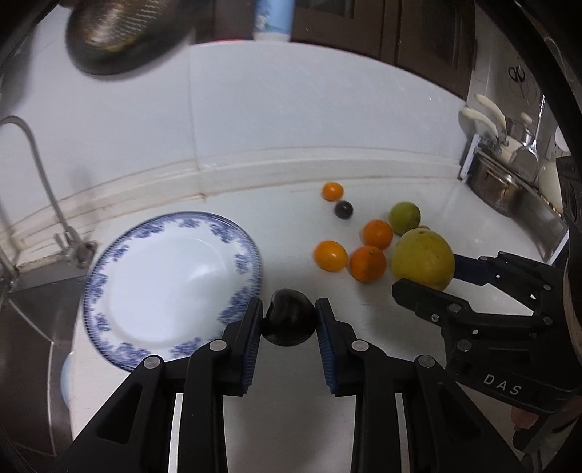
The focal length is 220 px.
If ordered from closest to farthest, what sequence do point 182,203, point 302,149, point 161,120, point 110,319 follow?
point 110,319, point 161,120, point 182,203, point 302,149

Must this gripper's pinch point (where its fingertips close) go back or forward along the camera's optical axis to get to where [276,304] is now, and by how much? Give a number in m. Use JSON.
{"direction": "back", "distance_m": 0.027}

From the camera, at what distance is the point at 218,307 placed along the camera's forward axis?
197 millimetres

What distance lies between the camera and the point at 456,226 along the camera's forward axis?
1.104 ft

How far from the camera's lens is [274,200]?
343 millimetres

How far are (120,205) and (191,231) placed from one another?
0.167 m

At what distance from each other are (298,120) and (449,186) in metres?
0.454

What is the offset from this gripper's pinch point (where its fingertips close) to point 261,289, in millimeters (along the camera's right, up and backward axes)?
(-27, -8, -92)

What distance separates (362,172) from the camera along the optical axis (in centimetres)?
41.6

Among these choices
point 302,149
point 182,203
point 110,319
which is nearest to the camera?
point 110,319

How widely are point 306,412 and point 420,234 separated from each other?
0.157m

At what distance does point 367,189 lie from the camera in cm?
39.3

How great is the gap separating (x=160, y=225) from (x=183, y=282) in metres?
0.107

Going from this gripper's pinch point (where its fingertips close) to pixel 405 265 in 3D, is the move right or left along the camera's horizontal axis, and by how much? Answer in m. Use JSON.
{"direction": "right", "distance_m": 0.080}

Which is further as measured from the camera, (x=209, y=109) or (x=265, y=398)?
(x=209, y=109)

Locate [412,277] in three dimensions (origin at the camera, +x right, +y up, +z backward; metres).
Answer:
(0.083, -0.020, -0.132)

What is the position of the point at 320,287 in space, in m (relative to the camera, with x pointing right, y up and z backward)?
(0.033, -0.042, -0.229)

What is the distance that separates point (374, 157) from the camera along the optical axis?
405 mm

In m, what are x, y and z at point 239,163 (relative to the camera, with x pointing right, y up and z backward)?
(-0.080, 0.137, -0.340)

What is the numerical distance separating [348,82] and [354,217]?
0.769 ft

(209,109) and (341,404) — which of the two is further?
(209,109)

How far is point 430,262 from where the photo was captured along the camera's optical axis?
0.123 m

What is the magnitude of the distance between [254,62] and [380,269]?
32.0 cm

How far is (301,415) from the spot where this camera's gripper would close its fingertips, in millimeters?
95

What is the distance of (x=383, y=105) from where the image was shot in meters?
0.335

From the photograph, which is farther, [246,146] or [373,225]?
[246,146]

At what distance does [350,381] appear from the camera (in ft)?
0.208
